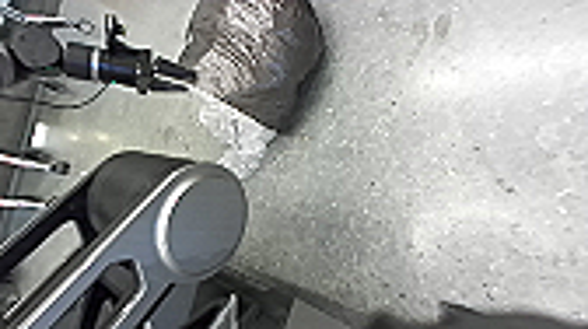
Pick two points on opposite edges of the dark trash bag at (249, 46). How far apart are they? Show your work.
True size ≈ 24.8 cm
Edges: (195, 22), (306, 72)
Apparent size = √((306 − 195)² + (72 − 22)²) = 122 px
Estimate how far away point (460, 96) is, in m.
0.505
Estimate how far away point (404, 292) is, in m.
0.494
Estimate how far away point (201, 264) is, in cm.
30.6
